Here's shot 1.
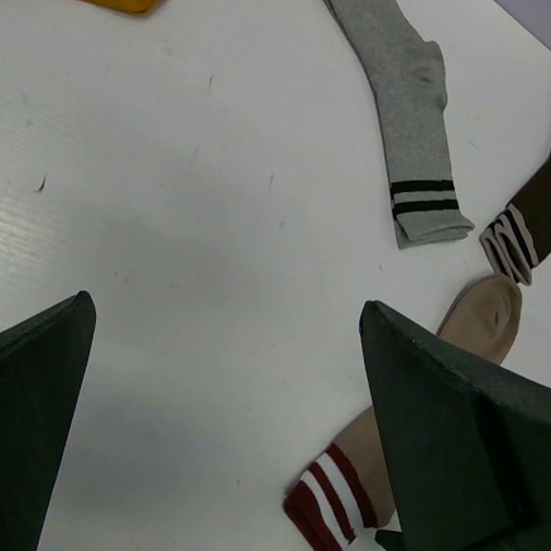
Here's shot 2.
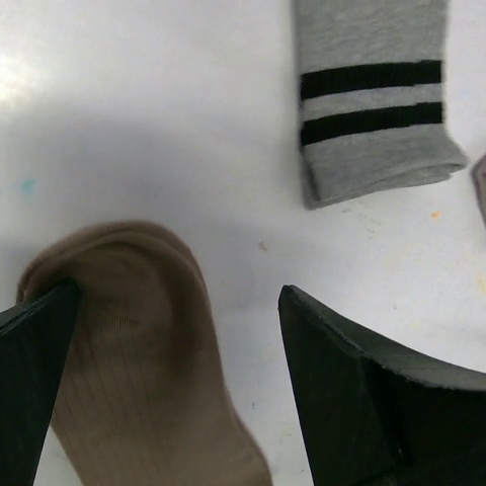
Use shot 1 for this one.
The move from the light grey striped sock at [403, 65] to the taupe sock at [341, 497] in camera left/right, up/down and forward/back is 0.069 m to the left, 0.364 m down and 0.065 m back.
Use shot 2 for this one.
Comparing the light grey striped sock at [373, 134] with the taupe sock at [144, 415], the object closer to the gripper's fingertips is the taupe sock.
